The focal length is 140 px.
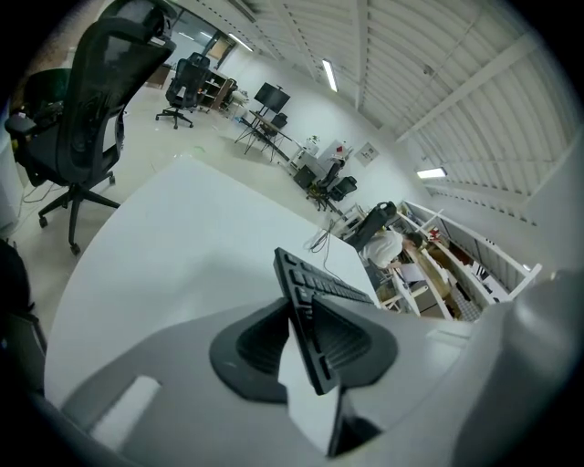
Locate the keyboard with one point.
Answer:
[314, 291]

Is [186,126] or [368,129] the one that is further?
[368,129]

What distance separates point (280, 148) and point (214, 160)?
9.993 ft

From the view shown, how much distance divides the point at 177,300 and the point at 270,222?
0.261 meters

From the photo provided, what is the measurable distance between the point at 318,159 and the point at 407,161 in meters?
2.555

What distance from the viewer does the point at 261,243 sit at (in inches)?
11.51

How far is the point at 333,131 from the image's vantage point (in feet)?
11.174

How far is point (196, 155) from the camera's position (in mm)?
1418

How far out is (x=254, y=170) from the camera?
2.244 m

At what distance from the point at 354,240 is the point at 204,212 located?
1.394 meters

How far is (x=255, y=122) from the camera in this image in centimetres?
394.5

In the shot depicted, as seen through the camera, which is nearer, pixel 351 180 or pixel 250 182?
pixel 250 182

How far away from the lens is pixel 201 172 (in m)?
0.282

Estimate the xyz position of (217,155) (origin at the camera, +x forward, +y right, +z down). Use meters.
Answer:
(1.738, -1.134, -1.123)

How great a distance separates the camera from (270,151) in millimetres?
3618

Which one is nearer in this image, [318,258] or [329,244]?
[318,258]

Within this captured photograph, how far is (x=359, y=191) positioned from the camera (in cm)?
364.6

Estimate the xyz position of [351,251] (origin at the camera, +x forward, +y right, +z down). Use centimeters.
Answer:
(61.5, 26.7, 9.3)
